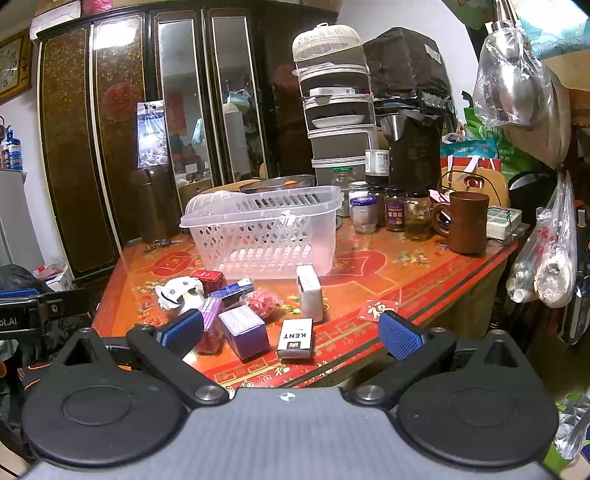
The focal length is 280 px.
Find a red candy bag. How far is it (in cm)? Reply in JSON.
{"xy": [264, 301], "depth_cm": 36.1}
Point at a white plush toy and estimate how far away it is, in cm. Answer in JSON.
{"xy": [181, 294], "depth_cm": 36.7}
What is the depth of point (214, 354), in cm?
31.5
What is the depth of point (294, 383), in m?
0.262
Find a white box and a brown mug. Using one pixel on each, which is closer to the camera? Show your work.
White box: pixel (310, 292), depth ~ 33.2 cm
Brown mug: pixel (467, 222), depth ~ 43.8 cm
Comparison: 33.2 < 43.8
Answer: white box
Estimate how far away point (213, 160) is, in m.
1.410
